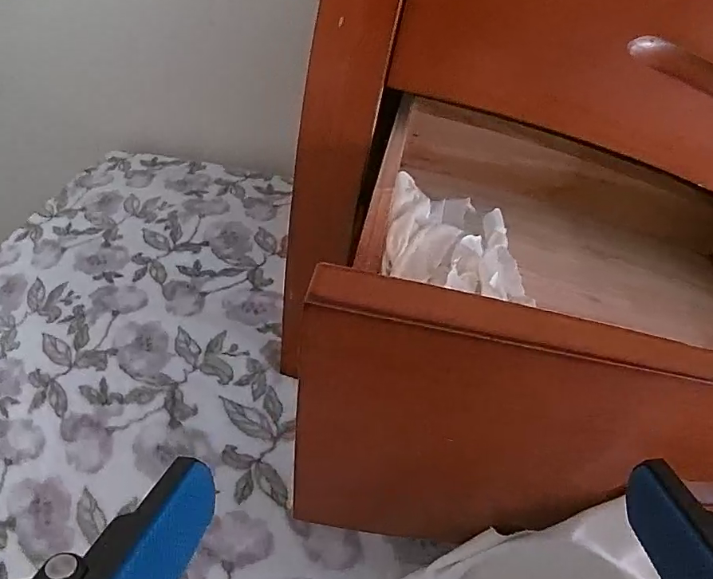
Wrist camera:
**Question:** Check whether the distance from the camera to the spot at x=13, y=202 exceeds 0.4 metres.
**Answer:** Yes.

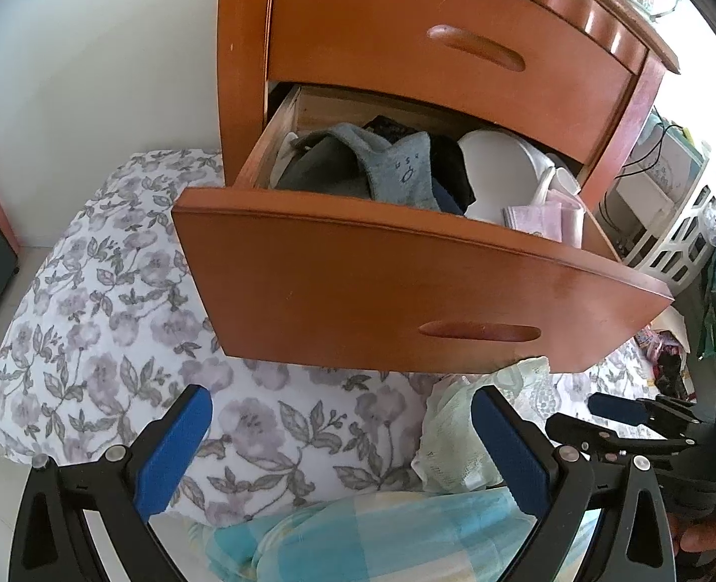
**Question:** Check whether the distance from the camera to the spot at x=234, y=250 exceeds 0.3 metres.
**Answer:** No.

